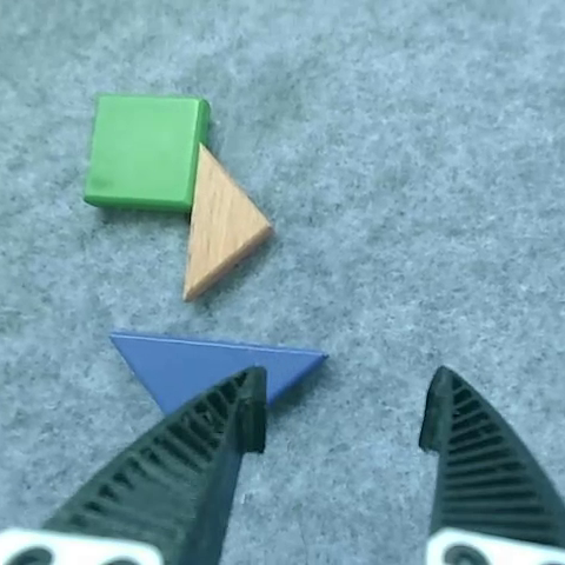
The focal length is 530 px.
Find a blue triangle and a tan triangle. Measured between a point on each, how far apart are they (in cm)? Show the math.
Blue triangle: at (208, 364), depth ~ 15.4 cm
Tan triangle: at (220, 230), depth ~ 15.9 cm
Difference in the image plane ~ 4.0 cm
Depth difference = 15.9 - 15.4 = 0.5 cm
Distance = sqrt(difference in the image plane**2 + depth difference**2) = sqrt(4.0**2 + 0.5**2) = 4.0 cm
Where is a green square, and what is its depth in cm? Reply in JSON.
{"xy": [146, 154], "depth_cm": 16.4}
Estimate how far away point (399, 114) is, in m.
0.165
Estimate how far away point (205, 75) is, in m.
0.176
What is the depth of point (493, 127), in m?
0.161
